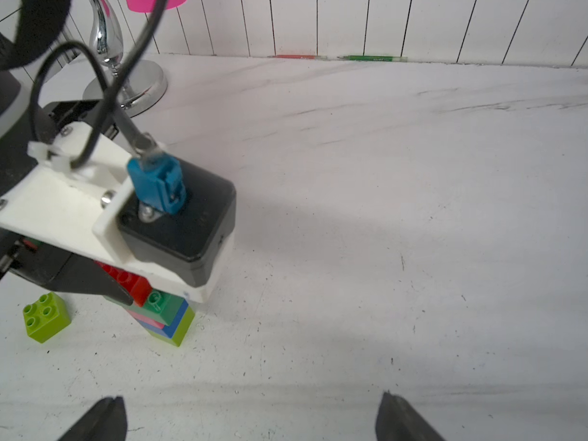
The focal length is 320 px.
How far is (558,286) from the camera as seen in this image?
11.46 inches

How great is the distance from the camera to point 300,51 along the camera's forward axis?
1.890 ft

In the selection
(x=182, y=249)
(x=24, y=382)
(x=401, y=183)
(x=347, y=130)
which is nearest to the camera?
(x=182, y=249)

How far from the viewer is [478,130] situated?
0.410 meters

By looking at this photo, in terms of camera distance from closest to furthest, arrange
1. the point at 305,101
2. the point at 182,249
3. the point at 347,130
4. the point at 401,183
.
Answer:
1. the point at 182,249
2. the point at 401,183
3. the point at 347,130
4. the point at 305,101

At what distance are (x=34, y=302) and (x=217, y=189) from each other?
1.082 feet

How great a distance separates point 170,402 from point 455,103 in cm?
44.9

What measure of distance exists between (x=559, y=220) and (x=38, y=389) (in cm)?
48.7

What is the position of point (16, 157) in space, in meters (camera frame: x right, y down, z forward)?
(-0.116, -0.025, 0.120)

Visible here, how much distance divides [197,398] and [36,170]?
198mm

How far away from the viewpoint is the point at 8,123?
116mm

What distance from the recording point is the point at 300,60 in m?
0.550

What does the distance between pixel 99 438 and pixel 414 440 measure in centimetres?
7.7

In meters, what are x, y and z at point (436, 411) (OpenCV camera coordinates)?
(0.097, 0.125, 0.238)

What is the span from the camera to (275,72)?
532mm

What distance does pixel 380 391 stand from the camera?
246 mm

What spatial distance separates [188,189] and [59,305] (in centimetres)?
27.8

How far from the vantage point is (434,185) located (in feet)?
1.197

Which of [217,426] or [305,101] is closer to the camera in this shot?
[217,426]

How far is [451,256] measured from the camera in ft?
1.025

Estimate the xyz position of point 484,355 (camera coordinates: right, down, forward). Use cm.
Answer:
(13.8, 9.4, 26.0)

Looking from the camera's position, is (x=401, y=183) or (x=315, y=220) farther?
(x=401, y=183)

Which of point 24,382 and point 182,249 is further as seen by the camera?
point 24,382
